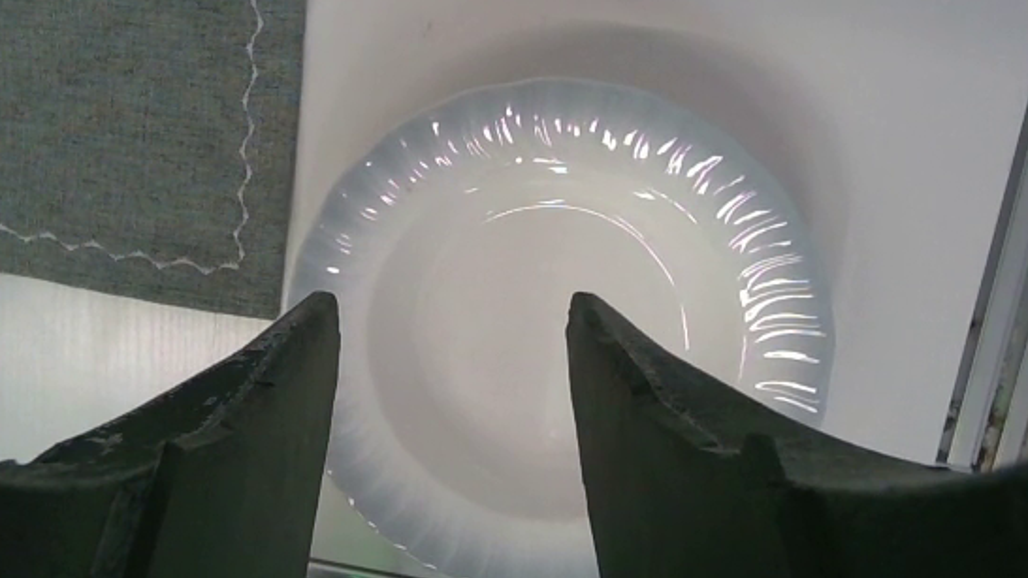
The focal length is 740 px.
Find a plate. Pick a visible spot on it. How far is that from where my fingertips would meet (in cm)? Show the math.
Where the fingertips would meet: at (450, 307), depth ≈ 14.9 cm
Plate: at (526, 194), depth ≈ 29.6 cm
Forward = object depth - fingertip depth = 29.6 - 14.9 = 14.7 cm
Right of the fingertips ≈ 2.8 cm
Down from the fingertips ≈ -2.8 cm
Distance = √(forward² + right² + down²) = √(14.7² + 2.8² + (-2.8)²) = 15.2 cm
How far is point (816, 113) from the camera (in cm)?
29.4
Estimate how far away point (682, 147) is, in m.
0.267
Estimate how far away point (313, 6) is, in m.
0.310
